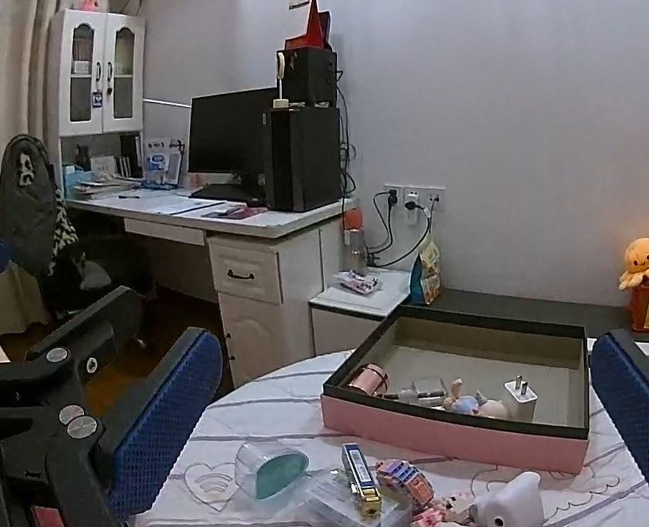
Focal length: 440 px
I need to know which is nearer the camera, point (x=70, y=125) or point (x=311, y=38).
point (x=311, y=38)

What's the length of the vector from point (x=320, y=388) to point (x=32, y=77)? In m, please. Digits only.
2.43

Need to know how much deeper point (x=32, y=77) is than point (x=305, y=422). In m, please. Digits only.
1.44

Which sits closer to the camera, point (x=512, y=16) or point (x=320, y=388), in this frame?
point (x=320, y=388)

